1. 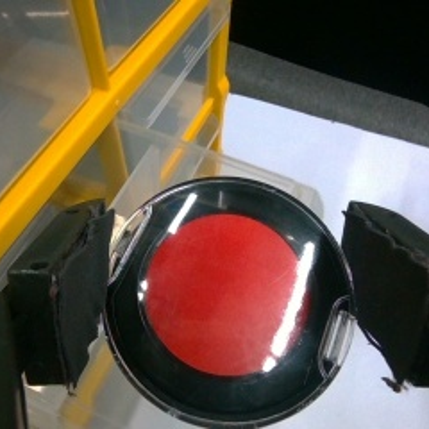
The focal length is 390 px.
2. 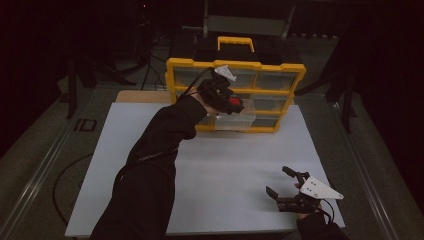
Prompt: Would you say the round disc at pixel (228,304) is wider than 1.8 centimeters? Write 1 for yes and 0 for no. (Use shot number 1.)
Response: 1

